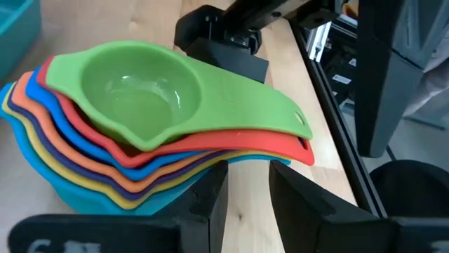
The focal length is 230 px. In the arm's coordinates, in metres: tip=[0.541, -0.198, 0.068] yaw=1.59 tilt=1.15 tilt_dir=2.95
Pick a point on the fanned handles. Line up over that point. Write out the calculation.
Fanned handles: pixel (266, 137)
Going straight down, the gripper lands at: (247, 168)
Gap right in the picture ≈ 0.000 m
Gap up in the picture ≈ 0.004 m
Picture right, in the arm's axes = (cos(yaw), sin(yaw)) = (cos(1.59), sin(1.59)) = (-0.019, 1.000)
Picture up, in the arm's axes = (-sin(yaw), cos(yaw)) = (-1.000, -0.019)
Move = gap right * picture right + gap up * picture up = 0.000 * (-0.019, 1.000) + 0.004 * (-1.000, -0.019) = (-0.004, 0.000) m
Goal = tip + move = (0.541, -0.198) + (-0.004, 0.000) = (0.537, -0.198) m
Length of the move = sqrt((-0.004)^2 + 0.000^2) = 0.004 m
Lined up to begin with (within 0.02 m)? 0.004 < 0.02, so yes
